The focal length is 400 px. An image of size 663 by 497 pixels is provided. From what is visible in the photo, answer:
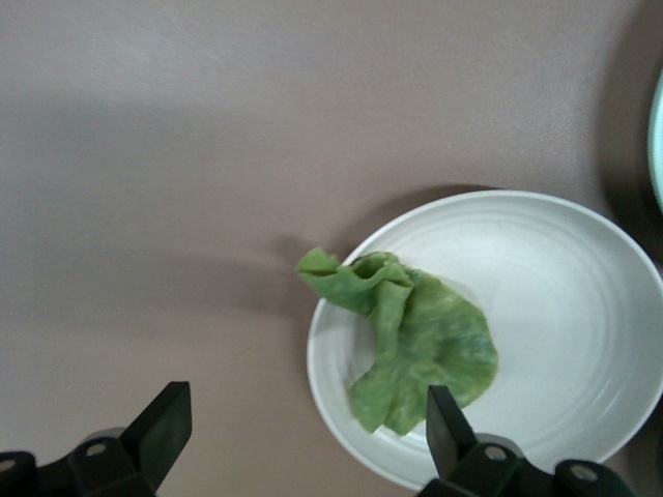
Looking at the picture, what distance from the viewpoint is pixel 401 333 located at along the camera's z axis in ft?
0.741

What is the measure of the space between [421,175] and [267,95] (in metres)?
0.092

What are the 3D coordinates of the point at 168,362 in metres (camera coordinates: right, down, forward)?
(-0.112, 0.074, 0.268)

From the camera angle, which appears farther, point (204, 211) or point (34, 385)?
point (34, 385)

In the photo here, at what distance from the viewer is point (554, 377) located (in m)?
0.239

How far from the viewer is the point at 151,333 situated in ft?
0.860

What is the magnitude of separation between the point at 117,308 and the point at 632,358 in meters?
0.308

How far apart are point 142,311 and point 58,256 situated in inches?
2.42

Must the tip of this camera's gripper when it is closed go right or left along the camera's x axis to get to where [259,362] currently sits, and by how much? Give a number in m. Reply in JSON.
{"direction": "left", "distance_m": 0.039}

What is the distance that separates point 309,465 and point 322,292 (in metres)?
0.155

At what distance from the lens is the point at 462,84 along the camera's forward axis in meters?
0.201

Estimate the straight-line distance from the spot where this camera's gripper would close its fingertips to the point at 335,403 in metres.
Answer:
0.084

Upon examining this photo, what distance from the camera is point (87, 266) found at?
0.822ft

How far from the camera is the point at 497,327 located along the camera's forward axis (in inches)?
9.18

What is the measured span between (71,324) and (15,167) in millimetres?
104

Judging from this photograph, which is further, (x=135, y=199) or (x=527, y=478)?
(x=135, y=199)

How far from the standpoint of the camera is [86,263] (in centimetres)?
25.0

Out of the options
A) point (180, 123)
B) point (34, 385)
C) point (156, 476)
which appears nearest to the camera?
point (156, 476)

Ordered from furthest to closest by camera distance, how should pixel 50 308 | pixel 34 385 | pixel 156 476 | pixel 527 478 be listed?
pixel 34 385 > pixel 50 308 > pixel 156 476 > pixel 527 478

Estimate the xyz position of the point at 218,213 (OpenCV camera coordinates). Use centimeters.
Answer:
(-6.8, -2.3, 23.3)

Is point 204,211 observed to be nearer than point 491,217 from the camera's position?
No

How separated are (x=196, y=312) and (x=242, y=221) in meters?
0.069

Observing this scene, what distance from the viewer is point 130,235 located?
0.793ft

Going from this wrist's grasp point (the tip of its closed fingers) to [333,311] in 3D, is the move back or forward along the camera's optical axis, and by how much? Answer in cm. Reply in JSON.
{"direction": "forward", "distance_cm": 6.3}

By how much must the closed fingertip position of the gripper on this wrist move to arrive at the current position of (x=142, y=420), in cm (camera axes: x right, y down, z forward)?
(-4.7, -1.2, -4.5)

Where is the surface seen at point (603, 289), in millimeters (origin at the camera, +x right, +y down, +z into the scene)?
(143, 19, 212)

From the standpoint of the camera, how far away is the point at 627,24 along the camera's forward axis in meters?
0.188
